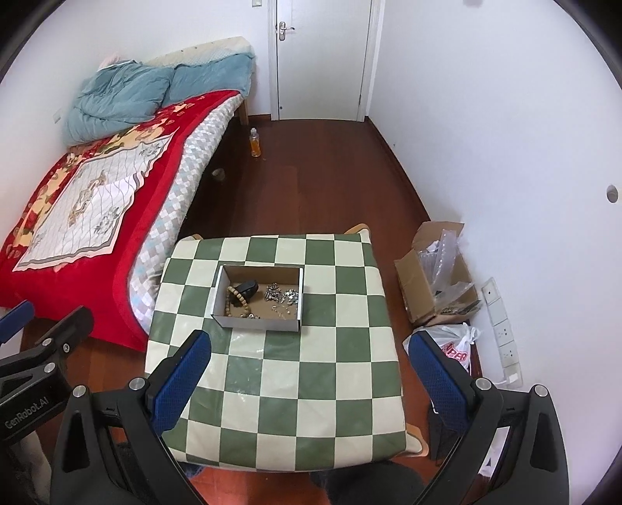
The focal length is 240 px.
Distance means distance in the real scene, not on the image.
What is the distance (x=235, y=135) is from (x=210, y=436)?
2179 mm

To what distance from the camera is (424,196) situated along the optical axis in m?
1.27

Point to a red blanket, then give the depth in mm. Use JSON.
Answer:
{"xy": [145, 213], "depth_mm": 633}

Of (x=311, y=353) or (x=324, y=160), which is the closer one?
(x=311, y=353)

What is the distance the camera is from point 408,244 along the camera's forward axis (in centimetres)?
123.5

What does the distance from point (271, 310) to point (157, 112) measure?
72.60 inches

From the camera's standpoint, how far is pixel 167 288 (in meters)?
0.54

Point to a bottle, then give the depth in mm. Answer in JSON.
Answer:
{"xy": [255, 143], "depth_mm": 1560}

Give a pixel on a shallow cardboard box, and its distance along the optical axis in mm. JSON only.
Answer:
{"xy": [218, 289], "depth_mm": 477}

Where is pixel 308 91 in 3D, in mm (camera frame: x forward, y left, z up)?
(1823, 6, 1617)

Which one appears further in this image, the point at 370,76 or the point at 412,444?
the point at 370,76

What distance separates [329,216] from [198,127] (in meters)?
0.88

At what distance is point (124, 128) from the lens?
1.15 m

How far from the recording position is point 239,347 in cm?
47.6

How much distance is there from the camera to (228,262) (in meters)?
0.60

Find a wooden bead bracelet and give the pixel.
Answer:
[240,298]

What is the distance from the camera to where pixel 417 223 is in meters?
1.33

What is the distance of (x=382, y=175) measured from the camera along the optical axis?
1.57m

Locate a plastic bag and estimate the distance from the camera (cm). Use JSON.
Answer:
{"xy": [455, 346], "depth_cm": 68.2}

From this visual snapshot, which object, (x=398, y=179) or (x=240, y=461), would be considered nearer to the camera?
(x=240, y=461)

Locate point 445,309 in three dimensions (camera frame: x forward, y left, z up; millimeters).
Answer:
(839, -545, -181)

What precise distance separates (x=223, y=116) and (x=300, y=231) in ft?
2.81
